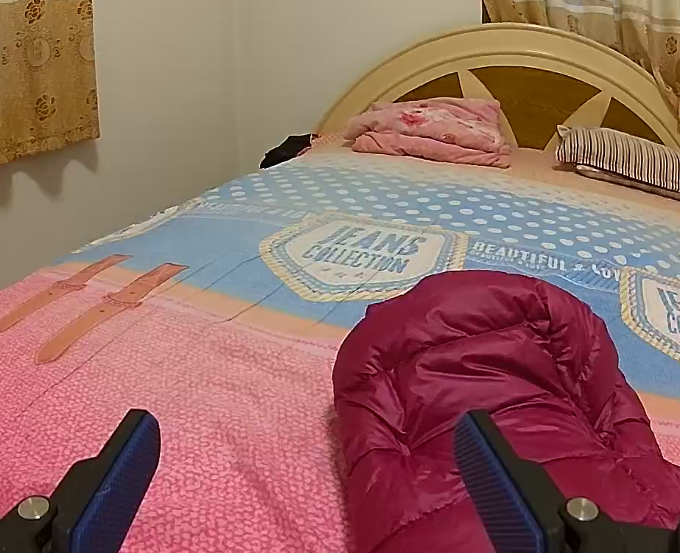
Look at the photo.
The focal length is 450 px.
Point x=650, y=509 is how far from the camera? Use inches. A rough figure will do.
It's 7 in away.

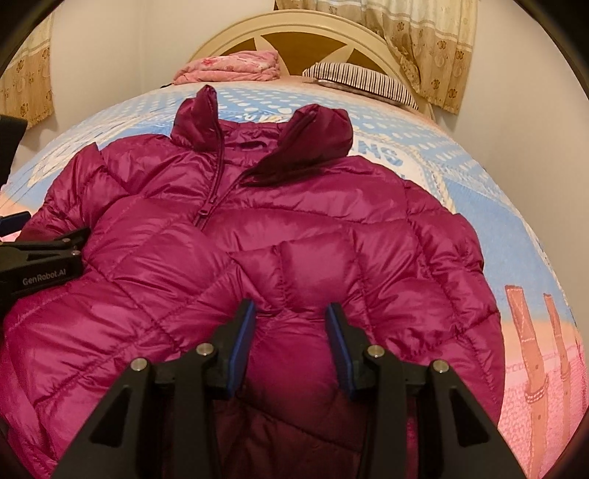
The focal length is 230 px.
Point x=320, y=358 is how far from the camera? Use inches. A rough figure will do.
It's 4 in away.

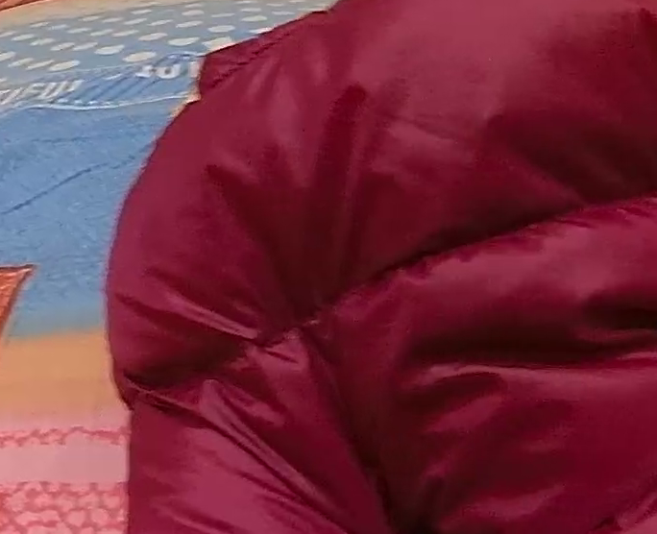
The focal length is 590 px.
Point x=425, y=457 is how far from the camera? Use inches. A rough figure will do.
It's 4 in away.

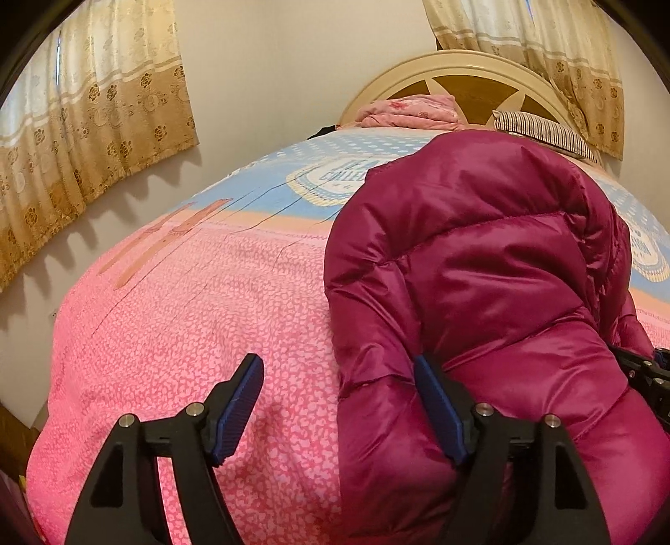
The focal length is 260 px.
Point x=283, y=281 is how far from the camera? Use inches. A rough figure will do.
It's 9 in away.

